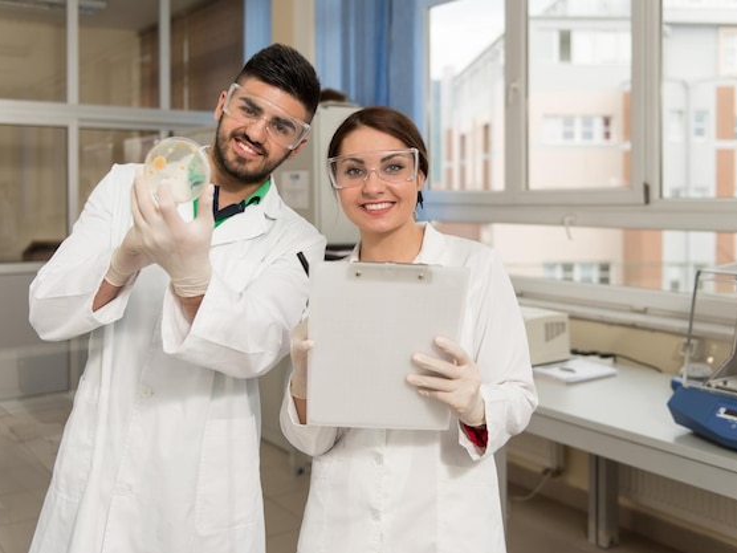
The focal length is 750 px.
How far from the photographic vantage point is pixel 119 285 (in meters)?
1.17

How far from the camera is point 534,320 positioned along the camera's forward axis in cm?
265

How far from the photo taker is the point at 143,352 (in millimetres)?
1318

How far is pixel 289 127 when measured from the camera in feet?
4.29

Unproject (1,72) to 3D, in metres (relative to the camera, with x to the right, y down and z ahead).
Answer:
(-1.96, -1.09, 4.03)

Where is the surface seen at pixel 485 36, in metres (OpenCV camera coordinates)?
(0.58, -1.18, 3.72)

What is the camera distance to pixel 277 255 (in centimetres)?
133

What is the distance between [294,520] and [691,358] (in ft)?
4.75

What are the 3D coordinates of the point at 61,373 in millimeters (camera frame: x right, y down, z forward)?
(-963, 304, 2362)

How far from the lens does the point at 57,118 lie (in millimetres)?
4167

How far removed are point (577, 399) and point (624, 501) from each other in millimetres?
859

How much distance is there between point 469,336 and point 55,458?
826mm

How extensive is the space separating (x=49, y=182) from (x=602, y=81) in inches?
116

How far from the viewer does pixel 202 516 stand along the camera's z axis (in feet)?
4.25

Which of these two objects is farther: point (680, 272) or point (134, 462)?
point (680, 272)

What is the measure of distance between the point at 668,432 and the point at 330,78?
112 inches

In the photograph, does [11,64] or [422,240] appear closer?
[422,240]

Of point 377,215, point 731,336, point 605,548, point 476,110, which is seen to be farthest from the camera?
point 476,110

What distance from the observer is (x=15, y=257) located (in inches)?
160

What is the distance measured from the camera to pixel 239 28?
4.69 metres

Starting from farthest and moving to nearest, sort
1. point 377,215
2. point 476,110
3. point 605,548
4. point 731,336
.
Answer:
1. point 476,110
2. point 605,548
3. point 731,336
4. point 377,215

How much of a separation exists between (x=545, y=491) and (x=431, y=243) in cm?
227

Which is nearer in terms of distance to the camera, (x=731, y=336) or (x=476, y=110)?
(x=731, y=336)
